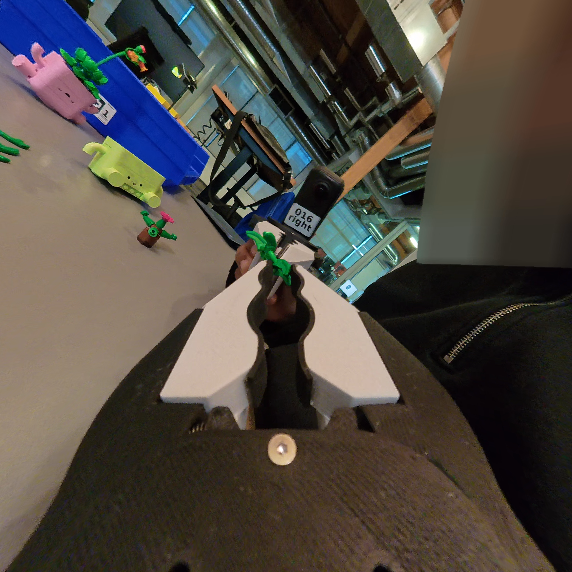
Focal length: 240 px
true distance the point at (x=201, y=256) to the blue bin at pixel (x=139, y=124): 24.8 cm
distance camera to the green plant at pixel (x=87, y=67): 29.3 cm
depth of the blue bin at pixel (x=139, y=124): 38.6 cm
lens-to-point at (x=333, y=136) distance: 485.7 cm
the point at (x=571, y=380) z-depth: 14.2 cm
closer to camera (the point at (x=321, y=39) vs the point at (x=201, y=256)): the point at (x=201, y=256)
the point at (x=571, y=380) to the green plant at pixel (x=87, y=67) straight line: 54.5 cm
